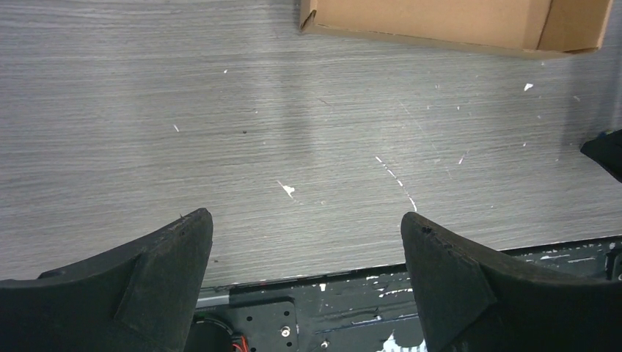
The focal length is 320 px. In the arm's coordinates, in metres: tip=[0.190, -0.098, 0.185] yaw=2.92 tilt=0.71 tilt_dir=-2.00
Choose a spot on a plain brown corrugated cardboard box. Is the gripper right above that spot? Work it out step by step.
Plain brown corrugated cardboard box: pixel (525, 28)
Going straight down, the gripper lands at: (277, 165)
Offset right in the image ≈ 0.255 m
Offset up in the image ≈ 0.139 m
Image right, in the arm's axes = (cos(yaw), sin(yaw)) = (cos(2.92), sin(2.92)) = (-0.976, 0.220)
Image up, in the arm's axes = (-sin(yaw), cos(yaw)) = (-0.220, -0.976)
Move = offset right × image right + offset up × image up = 0.255 × (-0.976, 0.220) + 0.139 × (-0.220, -0.976) = (-0.279, -0.080) m
New position = tip + move = (0.190, -0.098) + (-0.279, -0.080) = (-0.089, -0.178) m
Length of the move = √((-0.279)² + (-0.080)²) = 0.290 m
Lined up (within 0.02 m)? 0.290 ≥ 0.02, so no
